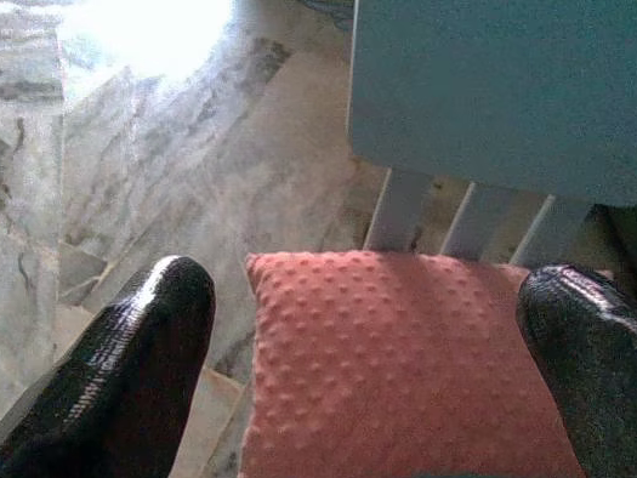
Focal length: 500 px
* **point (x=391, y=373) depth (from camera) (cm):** 45.4
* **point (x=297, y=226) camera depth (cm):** 98.9
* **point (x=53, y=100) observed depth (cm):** 109.3
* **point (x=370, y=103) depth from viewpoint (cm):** 43.0
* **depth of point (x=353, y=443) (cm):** 43.4
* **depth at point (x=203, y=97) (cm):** 116.5
